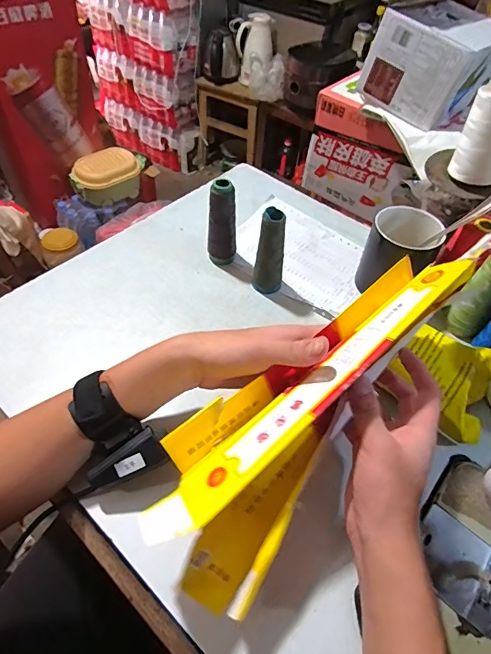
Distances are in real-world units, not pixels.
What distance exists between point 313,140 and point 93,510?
88.4 cm

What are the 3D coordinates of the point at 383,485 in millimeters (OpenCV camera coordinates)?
(97, 111, 286)

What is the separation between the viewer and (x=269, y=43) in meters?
1.863

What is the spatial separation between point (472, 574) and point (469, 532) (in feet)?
0.108

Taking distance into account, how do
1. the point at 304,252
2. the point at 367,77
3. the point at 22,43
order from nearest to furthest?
the point at 304,252
the point at 367,77
the point at 22,43

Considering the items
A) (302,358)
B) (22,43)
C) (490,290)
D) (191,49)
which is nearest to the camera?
(302,358)

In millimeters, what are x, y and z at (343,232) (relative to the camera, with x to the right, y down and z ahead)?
(150, -144, 622)

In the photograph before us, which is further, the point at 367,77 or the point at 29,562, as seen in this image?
the point at 367,77

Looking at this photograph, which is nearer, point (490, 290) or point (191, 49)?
point (490, 290)

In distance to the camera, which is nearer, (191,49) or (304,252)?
(304,252)

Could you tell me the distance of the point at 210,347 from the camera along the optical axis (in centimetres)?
32.8

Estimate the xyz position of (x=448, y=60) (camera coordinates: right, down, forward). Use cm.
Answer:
(34.3, -45.1, 69.0)

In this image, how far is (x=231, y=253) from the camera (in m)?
0.542

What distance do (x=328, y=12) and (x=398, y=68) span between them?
4.414 ft

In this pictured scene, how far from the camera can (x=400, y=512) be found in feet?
0.919

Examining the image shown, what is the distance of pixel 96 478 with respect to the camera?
337 millimetres

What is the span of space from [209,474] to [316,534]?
126 mm

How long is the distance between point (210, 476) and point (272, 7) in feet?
7.129

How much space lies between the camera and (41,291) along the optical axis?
504mm

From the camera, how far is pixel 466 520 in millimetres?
359

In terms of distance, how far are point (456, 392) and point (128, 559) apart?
33.0 cm

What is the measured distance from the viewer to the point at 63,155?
140.9cm

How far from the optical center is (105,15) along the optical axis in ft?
6.302
